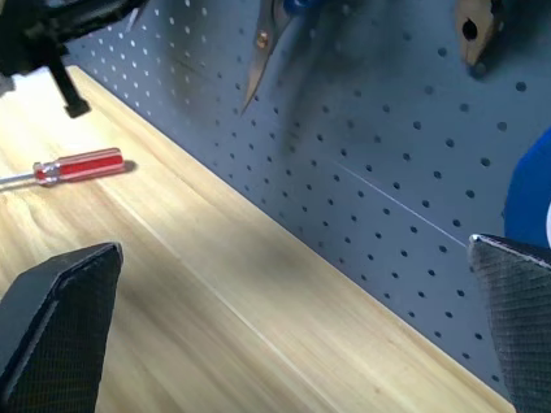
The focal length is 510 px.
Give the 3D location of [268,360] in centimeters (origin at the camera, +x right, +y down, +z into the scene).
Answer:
(-0.6, 11.4, 37.0)

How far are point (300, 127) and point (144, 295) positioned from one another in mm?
188

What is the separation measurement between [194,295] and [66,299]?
34.1 centimetres

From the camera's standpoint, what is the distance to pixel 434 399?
1.176 feet

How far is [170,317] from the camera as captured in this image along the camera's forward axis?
39.0 cm

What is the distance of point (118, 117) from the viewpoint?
0.585 m

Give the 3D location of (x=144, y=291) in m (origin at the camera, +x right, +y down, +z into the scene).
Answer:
(-0.107, 0.070, 0.407)

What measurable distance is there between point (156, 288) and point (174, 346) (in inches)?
2.25

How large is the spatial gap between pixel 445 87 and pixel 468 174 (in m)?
0.059

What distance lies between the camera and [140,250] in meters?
0.438

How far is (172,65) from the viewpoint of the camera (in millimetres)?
527

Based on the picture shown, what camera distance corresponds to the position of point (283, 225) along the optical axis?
1.700 feet

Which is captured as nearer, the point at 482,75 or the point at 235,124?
the point at 482,75

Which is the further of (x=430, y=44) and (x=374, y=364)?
(x=374, y=364)

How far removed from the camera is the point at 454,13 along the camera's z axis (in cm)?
28.5

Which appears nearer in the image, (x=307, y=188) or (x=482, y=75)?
(x=482, y=75)

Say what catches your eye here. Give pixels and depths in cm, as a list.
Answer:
- slim red-handled screwdriver (37, 173): 48.6 cm

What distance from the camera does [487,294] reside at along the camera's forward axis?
9.8cm
